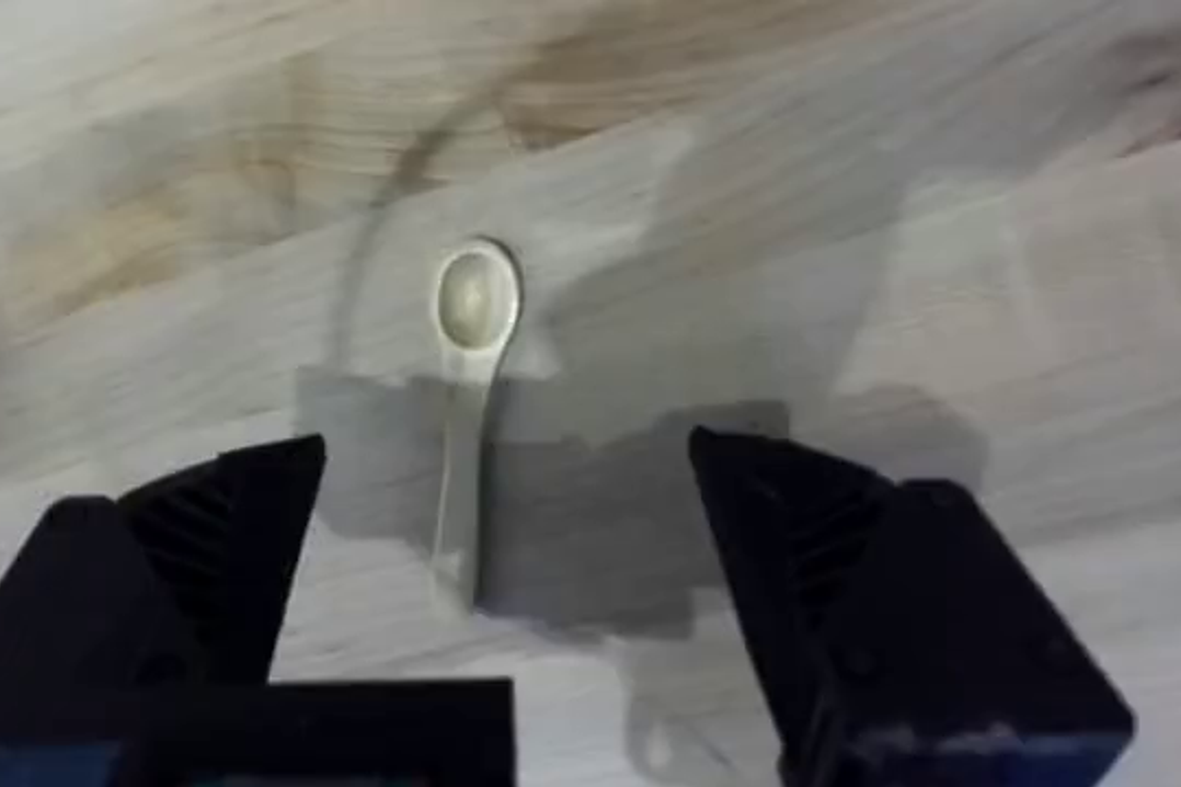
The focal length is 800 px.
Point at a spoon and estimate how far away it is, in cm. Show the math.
Position in the image: (478, 294)
Edge pixels: (433, 579), (487, 239)
Size in pixels = sqrt((487 - 433)^2 + (579 - 239)^2) = 344 px
True size: about 10.0 cm
Depth = focal length * true size / size in pixels = 800 * 10.0 / 344 = 23.3 cm
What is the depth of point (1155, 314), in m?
0.19
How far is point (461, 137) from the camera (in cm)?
21.5
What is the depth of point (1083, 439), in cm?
20.2
